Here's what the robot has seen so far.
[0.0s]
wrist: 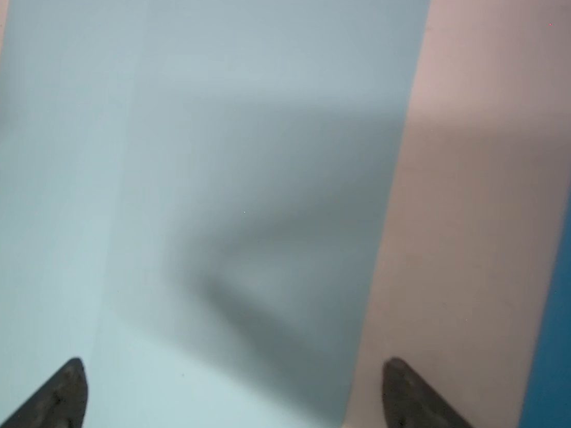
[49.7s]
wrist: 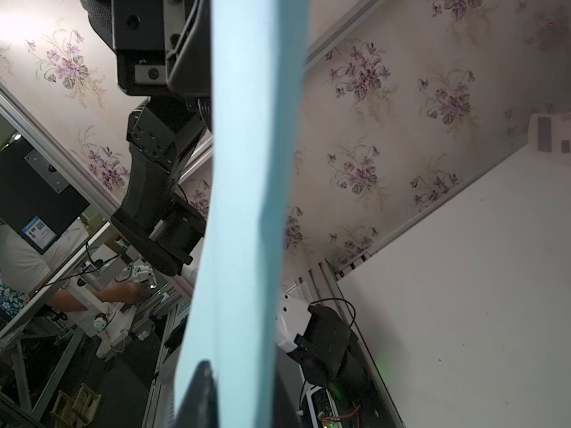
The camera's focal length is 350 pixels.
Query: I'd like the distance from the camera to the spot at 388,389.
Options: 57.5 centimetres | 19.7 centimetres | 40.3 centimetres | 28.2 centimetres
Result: 57.5 centimetres
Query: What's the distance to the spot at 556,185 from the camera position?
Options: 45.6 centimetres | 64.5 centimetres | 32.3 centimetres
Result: 64.5 centimetres
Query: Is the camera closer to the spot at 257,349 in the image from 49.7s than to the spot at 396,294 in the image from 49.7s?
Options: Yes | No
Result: Yes
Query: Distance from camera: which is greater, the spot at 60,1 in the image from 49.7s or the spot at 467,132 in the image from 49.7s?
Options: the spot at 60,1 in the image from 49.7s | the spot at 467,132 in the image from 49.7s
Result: the spot at 467,132 in the image from 49.7s
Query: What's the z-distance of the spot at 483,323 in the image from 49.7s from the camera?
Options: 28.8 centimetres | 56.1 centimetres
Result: 56.1 centimetres
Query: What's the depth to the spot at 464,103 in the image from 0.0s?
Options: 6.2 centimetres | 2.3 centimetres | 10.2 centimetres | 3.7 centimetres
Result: 10.2 centimetres
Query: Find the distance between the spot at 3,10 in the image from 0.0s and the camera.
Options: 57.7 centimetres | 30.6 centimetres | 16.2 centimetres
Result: 16.2 centimetres
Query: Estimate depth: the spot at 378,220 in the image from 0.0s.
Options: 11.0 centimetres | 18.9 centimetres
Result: 11.0 centimetres
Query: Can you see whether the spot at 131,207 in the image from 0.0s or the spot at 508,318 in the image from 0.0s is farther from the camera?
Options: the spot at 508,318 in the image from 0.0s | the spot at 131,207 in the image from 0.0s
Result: the spot at 131,207 in the image from 0.0s
